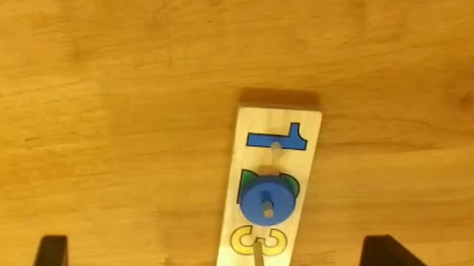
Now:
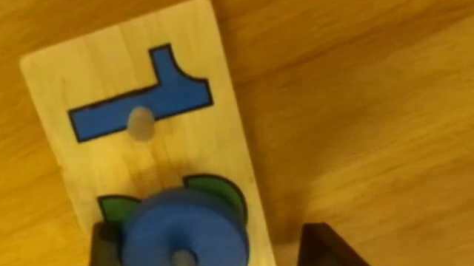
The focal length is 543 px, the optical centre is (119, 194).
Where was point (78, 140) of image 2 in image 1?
[246, 144]
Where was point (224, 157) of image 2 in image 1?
[299, 171]
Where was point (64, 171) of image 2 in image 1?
[234, 154]
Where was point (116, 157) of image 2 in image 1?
[257, 156]
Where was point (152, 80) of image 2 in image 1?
[286, 134]
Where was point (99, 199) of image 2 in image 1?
[242, 169]
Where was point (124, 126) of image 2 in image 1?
[267, 146]
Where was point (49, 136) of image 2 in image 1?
[236, 139]
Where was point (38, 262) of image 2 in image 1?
[197, 184]
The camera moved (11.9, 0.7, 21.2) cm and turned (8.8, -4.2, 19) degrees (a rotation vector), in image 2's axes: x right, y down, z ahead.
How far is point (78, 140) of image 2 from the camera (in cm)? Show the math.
In image 1: (246, 144)
Lens distortion: small
Corrected for the turn = (246, 144) rotated by (-8.8, 4.2, -19) degrees = (277, 180)
Disparity in x = 277 - 78 = 199 px
Pixels from centre = 277 - 119 = 158 px
Depth = (focal length * move right - pixels from centre * move ahead) / disparity = (543 * 11.9 - 158 * 21.2) / 199 = (6461.7 - 3349.6) / 199 = 3112.1 / 199 = 15.6 cm
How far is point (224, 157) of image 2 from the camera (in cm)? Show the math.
In image 1: (299, 171)
Lens distortion: small
Corrected for the turn = (299, 171) rotated by (-8.8, 4.2, -19) degrees = (339, 188)
Disparity in x = 339 - 224 = 115 px
Pixels from centre = 339 - 119 = 220 px
Depth = (focal length * move right - pixels from centre * move ahead) / disparity = (543 * 11.9 - 220 * 21.2) / 115 = (6461.7 - 4664) / 115 = 1797.7 / 115 = 15.6 cm
